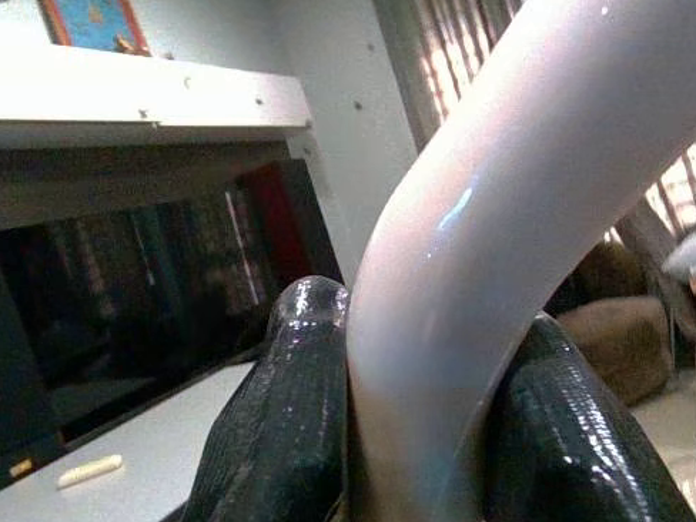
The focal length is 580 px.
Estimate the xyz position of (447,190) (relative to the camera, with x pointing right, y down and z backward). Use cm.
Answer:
(1.1, -0.8, -6.2)

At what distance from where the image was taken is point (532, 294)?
6.3 cm

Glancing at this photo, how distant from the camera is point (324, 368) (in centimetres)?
6.9

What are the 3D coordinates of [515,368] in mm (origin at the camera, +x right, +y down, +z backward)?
(19, 12, -66)

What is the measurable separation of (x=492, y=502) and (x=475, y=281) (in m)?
0.028

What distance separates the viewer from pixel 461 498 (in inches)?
2.78

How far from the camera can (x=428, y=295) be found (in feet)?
0.205

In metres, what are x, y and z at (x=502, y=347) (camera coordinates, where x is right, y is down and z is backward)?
(0.017, 0.010, -0.064)

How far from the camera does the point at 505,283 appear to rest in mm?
61

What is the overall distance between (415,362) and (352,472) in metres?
0.018

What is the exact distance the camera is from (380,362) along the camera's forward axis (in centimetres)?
6.6

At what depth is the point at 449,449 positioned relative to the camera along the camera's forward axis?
68mm

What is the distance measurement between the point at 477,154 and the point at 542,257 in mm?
13

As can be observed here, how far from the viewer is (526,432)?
0.061 metres

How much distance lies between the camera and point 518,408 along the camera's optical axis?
0.063 meters
